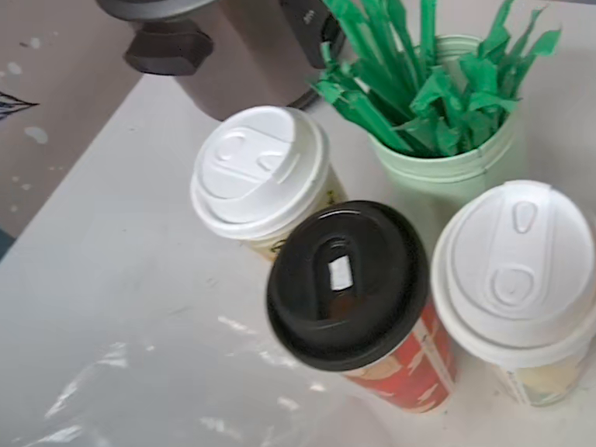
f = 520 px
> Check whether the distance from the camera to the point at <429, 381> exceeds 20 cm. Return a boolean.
true
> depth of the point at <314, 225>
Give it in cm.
Approximately 28.9 cm.
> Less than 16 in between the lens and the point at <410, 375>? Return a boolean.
true
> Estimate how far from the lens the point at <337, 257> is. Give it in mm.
276 mm, roughly.
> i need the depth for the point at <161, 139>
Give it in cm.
69.0 cm or so.
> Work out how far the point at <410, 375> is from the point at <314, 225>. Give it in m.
About 0.103 m.
